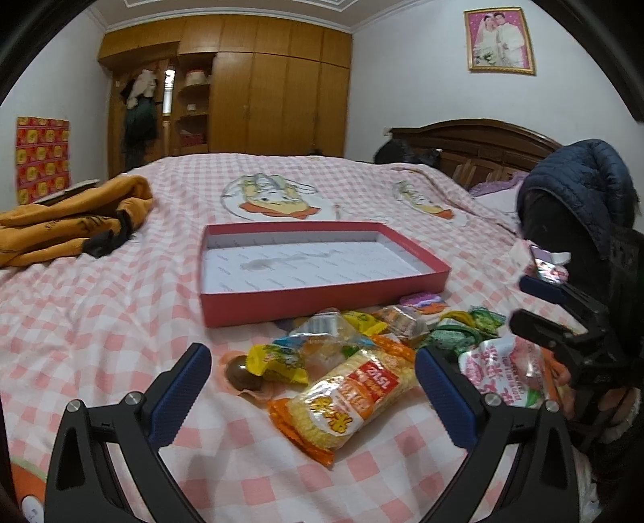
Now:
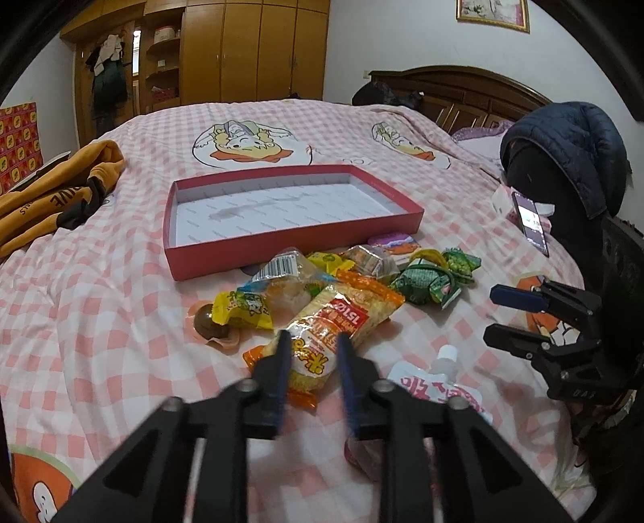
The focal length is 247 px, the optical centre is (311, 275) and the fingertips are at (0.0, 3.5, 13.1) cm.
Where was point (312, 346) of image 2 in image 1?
[339, 406]
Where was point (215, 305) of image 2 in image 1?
[249, 357]
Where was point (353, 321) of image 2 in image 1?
[383, 385]
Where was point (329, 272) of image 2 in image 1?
[365, 334]
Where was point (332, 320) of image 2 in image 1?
[361, 382]
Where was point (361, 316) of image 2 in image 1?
[391, 382]
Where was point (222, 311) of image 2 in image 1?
[258, 362]
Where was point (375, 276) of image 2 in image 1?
[407, 336]
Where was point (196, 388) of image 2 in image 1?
[226, 438]
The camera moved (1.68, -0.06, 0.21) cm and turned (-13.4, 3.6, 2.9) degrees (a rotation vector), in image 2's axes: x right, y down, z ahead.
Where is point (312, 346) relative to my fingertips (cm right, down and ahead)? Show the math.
Match in image 1: (339, 406)
Lens distortion: too large to triangulate
Estimated depth ≈ 13.4 cm
Right of the camera ≈ 0.1 cm
Down from the camera ≈ 4.0 cm
Offset = (right, down, depth) - fingertips = (0.1, 4.0, 13.4) - (0.0, 3.5, 13.1) = (0.1, 0.5, 0.3) cm
Is that point where the fingertips would close? yes
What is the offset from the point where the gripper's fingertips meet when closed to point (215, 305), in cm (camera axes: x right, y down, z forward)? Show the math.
Match in image 1: (249, 357)
Lens distortion: too large to triangulate
Estimated depth ≈ 16.0 cm
Right of the camera ≈ -6.6 cm
Down from the camera ≈ 2.1 cm
Offset = (right, down, depth) - fingertips = (-6.6, 2.1, 16.0) - (0.0, 3.5, 13.1) = (-6.6, -1.4, 2.9) cm
Is that point where the fingertips would close? no
